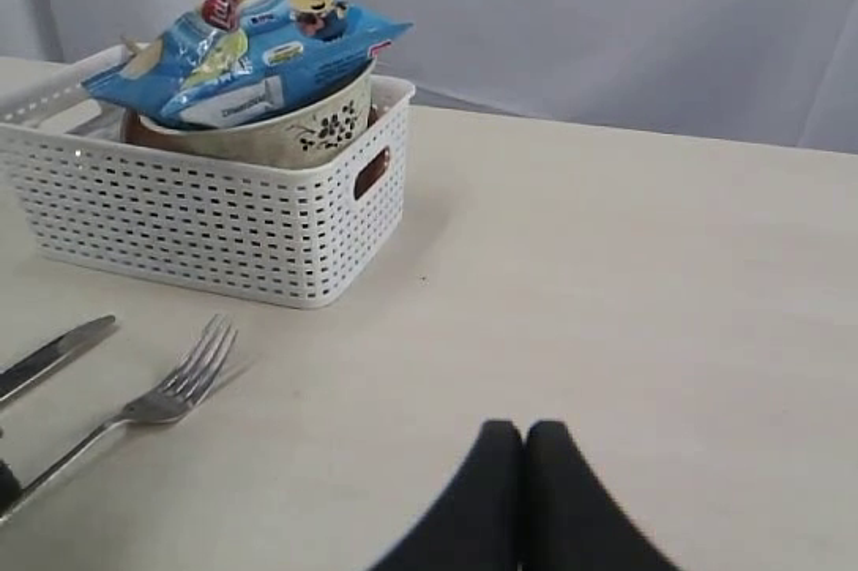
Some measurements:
(1) What's the horizontal offset of the bowl near 276,131 from the tool tip in this view, in millimetres?
Solution: Left 110 mm
(2) Distance of the basket near 204,210 from the lens, in millimetres?
Solution: About 414 mm
(3) Would a 160 mm advance of the TCP along its approach vector fall short of the knife near 54,357? Return a boolean.
Solution: True
(4) left shift needed to align gripper with the basket near 204,210? Return a boolean.
Solution: True
